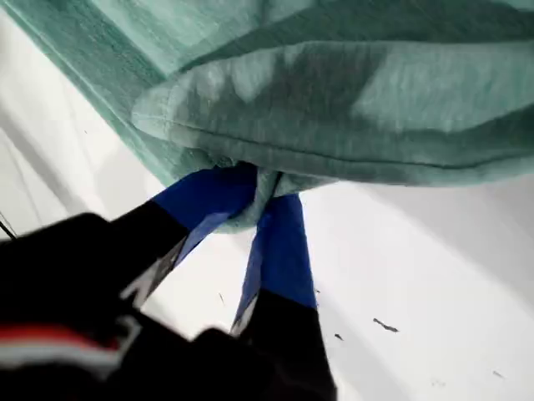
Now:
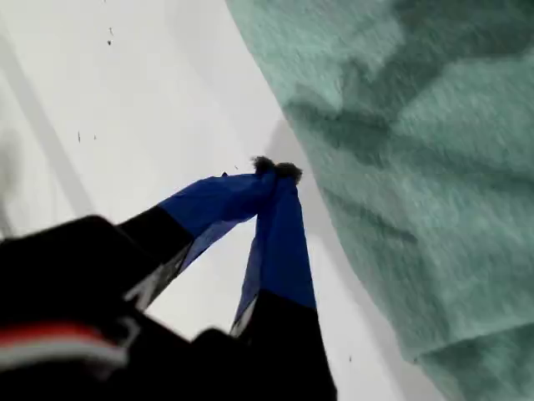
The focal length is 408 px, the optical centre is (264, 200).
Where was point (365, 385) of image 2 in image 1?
out of view
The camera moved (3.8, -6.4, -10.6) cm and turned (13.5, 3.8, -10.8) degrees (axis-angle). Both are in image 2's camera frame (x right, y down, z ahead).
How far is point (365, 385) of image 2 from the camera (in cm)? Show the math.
In image 1: out of view, so can't triangulate
Depth ≈ 18.6 cm
